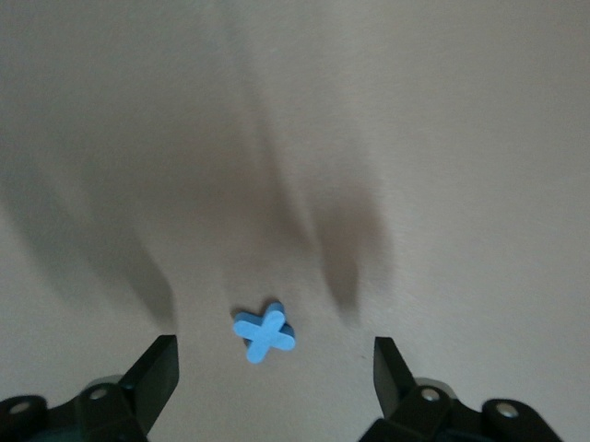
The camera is 5.9 in above the table.
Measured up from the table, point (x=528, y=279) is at 0.0 in.
